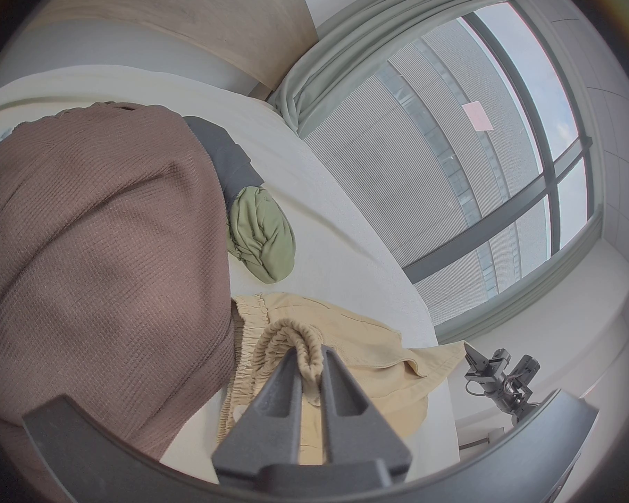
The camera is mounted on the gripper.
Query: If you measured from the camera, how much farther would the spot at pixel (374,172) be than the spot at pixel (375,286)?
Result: 22.5in
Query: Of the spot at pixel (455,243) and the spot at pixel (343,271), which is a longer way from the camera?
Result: The spot at pixel (455,243)
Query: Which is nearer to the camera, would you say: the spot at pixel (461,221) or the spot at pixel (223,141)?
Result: The spot at pixel (223,141)
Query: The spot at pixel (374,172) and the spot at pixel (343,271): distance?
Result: 37.3in
